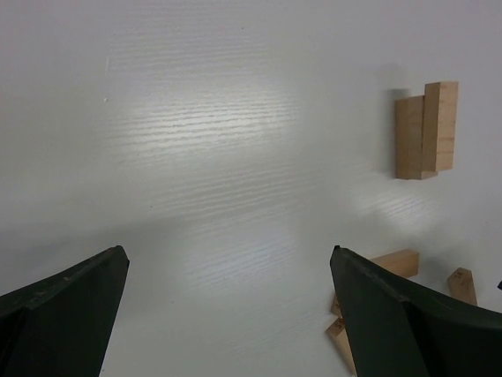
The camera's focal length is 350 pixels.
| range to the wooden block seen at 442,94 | 11 inches |
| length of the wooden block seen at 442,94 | 3 inches |
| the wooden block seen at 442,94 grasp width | 1 inch |
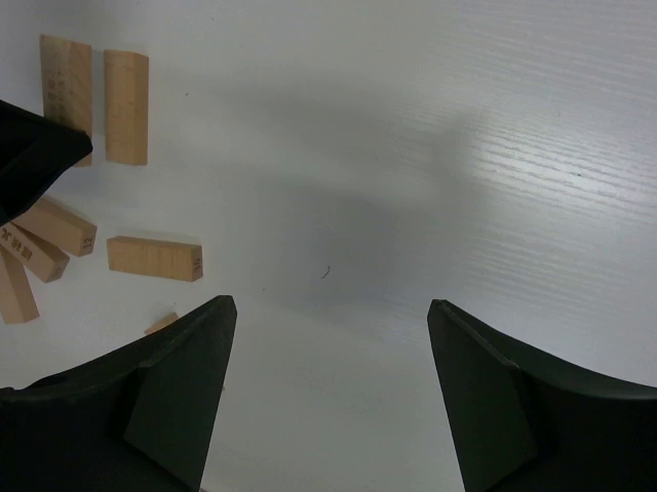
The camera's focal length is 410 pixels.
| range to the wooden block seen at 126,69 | 11 inches |
